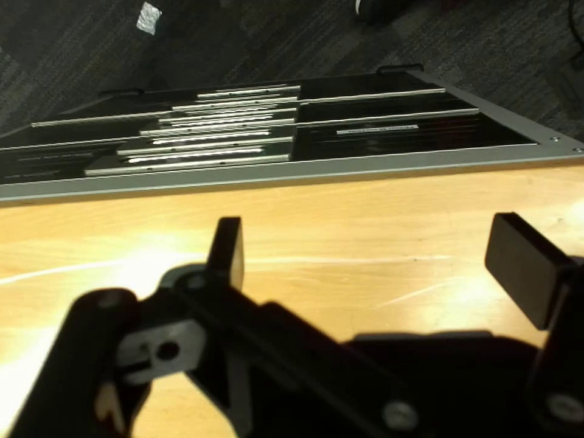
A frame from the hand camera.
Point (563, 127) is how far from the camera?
It's 112.6 centimetres away.
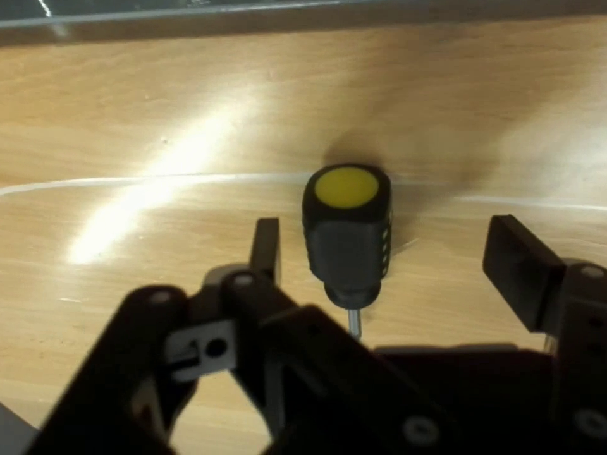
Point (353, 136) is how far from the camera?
It's 16.5 centimetres away.
